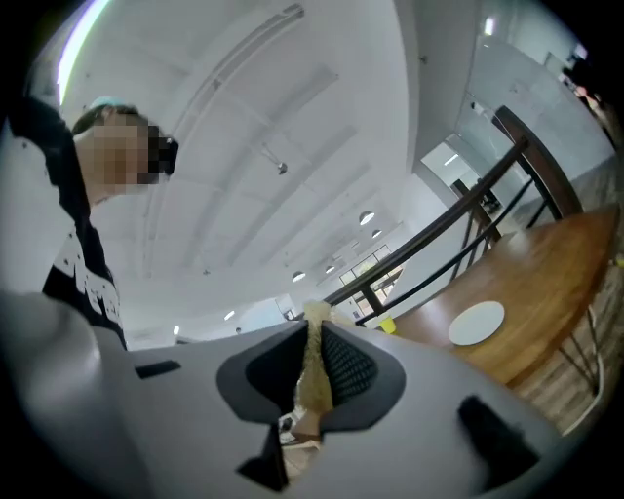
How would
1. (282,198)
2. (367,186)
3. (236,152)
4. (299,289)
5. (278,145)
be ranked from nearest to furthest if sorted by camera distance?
(236,152)
(278,145)
(282,198)
(367,186)
(299,289)

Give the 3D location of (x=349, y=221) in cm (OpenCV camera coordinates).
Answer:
(144.1, -115.0, 614.1)

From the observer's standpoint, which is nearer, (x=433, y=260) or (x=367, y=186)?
(x=433, y=260)

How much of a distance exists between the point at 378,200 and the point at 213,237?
19.519 ft

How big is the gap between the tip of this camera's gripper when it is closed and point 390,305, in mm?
854

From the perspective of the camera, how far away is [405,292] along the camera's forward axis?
2.451ft

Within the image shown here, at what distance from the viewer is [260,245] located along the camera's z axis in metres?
4.69

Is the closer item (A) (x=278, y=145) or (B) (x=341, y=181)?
(A) (x=278, y=145)

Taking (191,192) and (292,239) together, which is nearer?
(191,192)

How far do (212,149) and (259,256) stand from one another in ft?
12.62

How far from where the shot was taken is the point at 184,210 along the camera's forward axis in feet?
7.69

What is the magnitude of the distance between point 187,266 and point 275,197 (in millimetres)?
3304

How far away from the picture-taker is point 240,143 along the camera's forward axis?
205.0cm

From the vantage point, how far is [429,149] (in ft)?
8.65

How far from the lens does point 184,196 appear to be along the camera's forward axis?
2138 millimetres

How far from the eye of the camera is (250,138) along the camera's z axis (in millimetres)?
2066

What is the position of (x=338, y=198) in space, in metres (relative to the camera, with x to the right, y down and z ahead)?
(0.768, -1.685, 4.741)

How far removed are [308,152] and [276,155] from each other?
0.77m

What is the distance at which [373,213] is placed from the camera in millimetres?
4182

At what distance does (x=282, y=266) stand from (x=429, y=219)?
5585 millimetres

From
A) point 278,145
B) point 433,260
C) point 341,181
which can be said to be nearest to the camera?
point 433,260

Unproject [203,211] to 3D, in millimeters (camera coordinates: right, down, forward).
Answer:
(-2440, -793, 2676)

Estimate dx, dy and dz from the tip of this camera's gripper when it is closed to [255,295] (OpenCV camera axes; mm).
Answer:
(-2361, 1818, 5305)

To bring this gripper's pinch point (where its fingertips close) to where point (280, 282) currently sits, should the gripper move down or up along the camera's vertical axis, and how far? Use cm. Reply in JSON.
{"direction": "down", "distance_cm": 138.1}

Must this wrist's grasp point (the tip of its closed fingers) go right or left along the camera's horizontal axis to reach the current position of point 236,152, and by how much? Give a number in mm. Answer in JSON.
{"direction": "left", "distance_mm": 1405}

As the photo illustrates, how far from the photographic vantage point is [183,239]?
9.295ft

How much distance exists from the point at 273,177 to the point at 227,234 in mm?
1943
